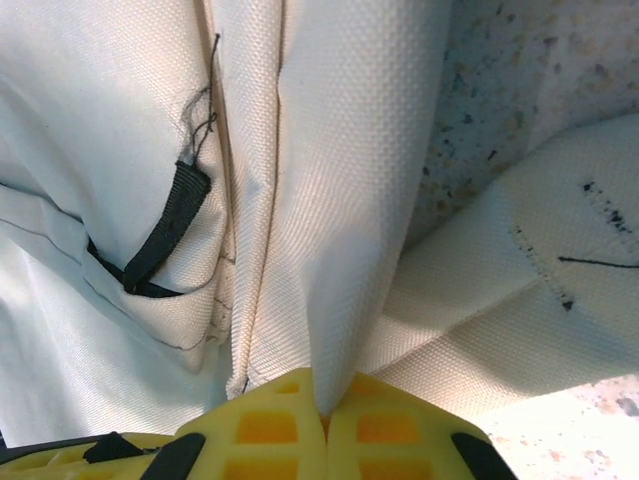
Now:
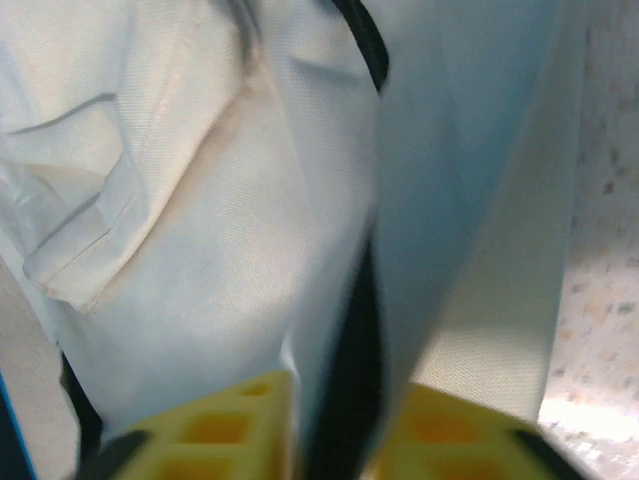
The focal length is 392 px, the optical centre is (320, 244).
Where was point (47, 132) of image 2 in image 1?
out of view
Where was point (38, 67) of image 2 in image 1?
out of view
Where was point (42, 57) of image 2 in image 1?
out of view
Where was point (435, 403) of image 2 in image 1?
on the gripper
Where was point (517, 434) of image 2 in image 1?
on the gripper
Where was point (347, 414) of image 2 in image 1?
on the gripper
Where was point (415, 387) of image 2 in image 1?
on the gripper
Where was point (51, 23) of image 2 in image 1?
out of view
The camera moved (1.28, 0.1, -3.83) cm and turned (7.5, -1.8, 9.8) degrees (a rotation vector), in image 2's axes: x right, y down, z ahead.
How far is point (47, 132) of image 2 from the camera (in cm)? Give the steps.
Same point in image 1: out of view, so can't triangulate
Depth ≈ 20.6 cm
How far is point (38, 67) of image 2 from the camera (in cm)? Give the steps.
Same point in image 1: out of view, so can't triangulate
Depth ≈ 17.9 cm
